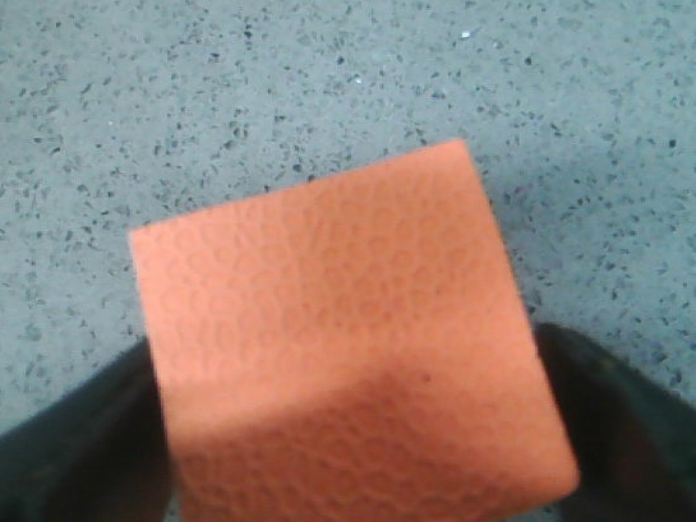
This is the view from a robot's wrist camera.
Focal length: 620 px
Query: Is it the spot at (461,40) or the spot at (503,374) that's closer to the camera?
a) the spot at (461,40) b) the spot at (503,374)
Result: b
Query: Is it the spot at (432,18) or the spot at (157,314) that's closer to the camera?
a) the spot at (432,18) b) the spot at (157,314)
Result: b
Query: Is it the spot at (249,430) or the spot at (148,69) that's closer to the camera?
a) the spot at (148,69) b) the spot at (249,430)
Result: b
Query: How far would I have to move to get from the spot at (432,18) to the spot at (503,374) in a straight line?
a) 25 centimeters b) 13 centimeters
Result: b
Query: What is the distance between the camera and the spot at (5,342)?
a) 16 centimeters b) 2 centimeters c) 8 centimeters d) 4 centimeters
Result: a
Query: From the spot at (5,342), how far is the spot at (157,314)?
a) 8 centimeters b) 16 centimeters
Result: a
